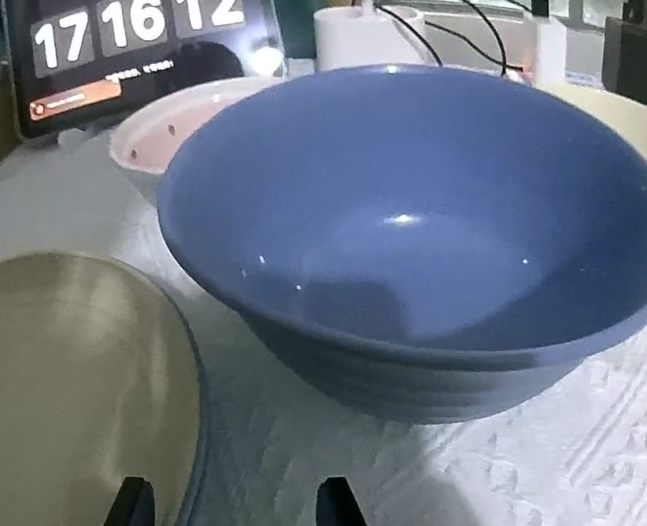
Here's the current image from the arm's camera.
Compare the depth of the spot at (561, 96) and the spot at (178, 372); which is closer to the camera?
=> spot at (178, 372)
How far would I have to move to get from the spot at (255, 400) to the spot at (178, 372) in a straight line? I need it in inches. Just the number.
=> 2.1
Which is nearer to us in this shot, the spot at (190, 487) or the spot at (445, 305)?
=> spot at (190, 487)
Give me the direct distance from the spot at (445, 305) to the spot at (560, 128). I need it in inches. Just the number.
=> 3.5
Could you tell me how far apart the spot at (561, 96) and the spot at (190, 487) really are? I need it in inches. Just the number.
=> 10.7
